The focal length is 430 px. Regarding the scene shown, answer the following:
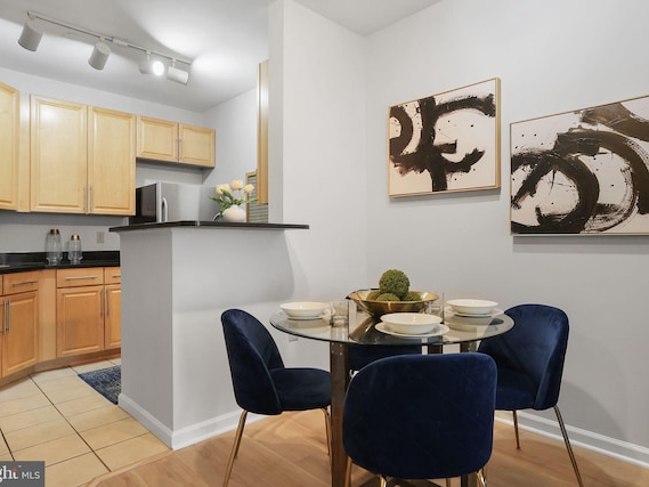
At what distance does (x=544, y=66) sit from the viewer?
246 cm

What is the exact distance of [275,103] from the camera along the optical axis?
3.00 metres

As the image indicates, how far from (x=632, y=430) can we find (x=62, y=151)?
4.93 m

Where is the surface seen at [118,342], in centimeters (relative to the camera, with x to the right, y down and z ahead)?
(-199, 96, 419)

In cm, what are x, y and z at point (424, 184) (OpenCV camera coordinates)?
(70, -41, 300)

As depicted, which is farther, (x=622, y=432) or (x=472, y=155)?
(x=472, y=155)

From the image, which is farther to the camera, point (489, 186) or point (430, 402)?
point (489, 186)

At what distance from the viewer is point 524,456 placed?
225 centimetres

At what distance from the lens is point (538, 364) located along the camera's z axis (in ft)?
6.67

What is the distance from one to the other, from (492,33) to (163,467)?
3.10 metres

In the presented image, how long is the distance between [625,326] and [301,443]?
1.83 metres

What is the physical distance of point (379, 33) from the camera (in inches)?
132

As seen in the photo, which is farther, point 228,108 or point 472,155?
point 228,108

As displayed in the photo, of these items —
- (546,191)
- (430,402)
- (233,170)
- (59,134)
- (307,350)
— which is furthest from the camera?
(233,170)

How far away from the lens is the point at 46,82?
4.39m

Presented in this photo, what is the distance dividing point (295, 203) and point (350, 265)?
2.31 feet

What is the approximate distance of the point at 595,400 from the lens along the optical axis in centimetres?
232

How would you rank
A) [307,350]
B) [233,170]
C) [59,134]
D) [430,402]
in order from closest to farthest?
[430,402] < [307,350] < [59,134] < [233,170]

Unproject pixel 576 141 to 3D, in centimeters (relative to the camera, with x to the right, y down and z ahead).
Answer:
(136, -55, 232)

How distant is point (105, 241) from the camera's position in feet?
15.8

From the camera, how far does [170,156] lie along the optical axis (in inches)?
195

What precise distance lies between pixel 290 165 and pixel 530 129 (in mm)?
1520

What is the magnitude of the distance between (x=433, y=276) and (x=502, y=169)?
844 millimetres
